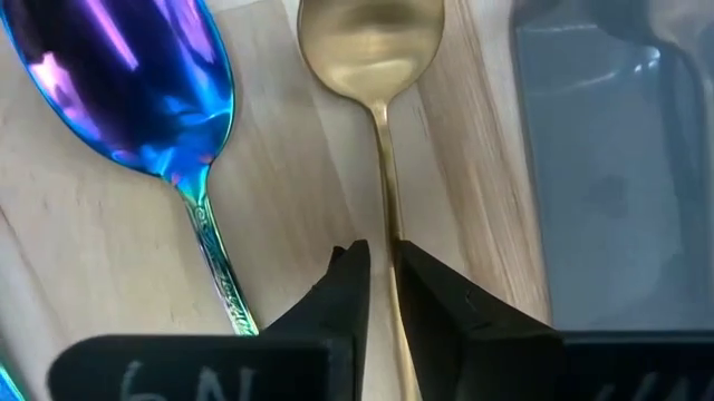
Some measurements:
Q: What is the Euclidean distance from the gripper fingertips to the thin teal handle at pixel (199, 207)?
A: 2.2 inches
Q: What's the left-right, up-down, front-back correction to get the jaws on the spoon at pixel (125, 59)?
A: left by 2.4 inches; up by 2.2 inches; back by 0.4 inches
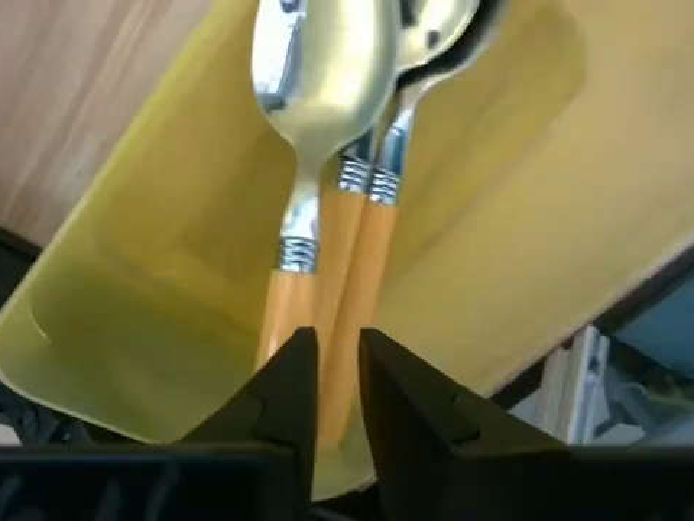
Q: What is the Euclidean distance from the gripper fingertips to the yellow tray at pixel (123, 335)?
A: 3.6 inches
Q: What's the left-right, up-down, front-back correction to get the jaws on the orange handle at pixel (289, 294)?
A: left by 0.5 inches; up by 0.2 inches; forward by 0.8 inches
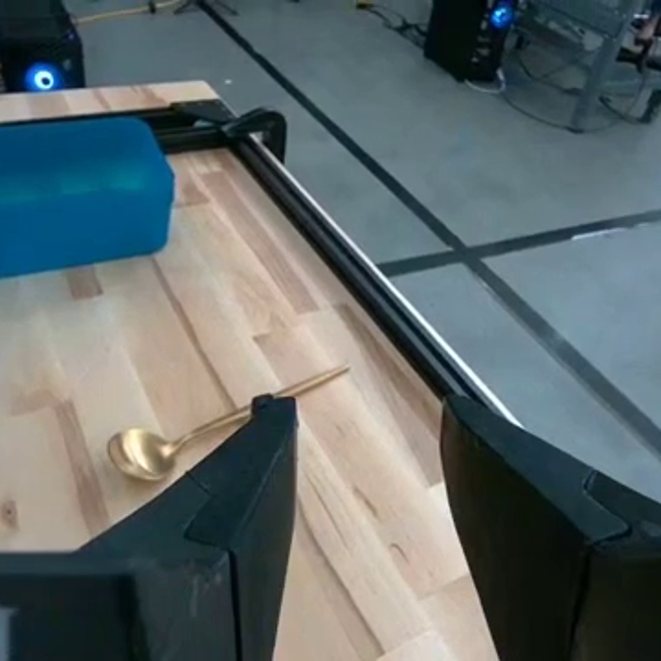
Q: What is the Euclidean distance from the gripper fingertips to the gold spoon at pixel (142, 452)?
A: 10.7 inches
